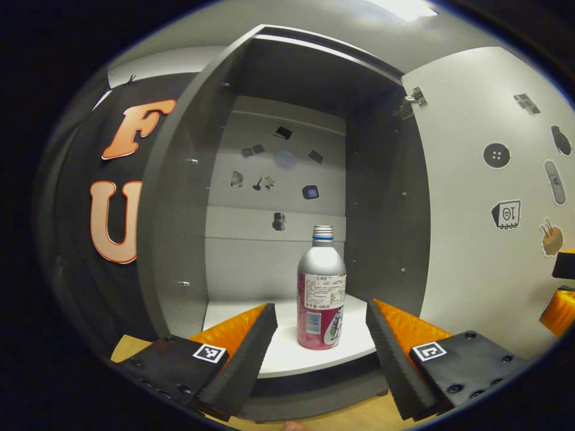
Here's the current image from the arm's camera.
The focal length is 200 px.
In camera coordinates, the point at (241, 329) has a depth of 10.2 cm.
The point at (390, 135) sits 33.0 cm from the camera.
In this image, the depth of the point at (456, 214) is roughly 18.5 cm.
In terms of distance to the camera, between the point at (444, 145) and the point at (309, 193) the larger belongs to the point at (309, 193).
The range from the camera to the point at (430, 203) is 23.2 cm.
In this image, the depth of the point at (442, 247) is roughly 20.3 cm.
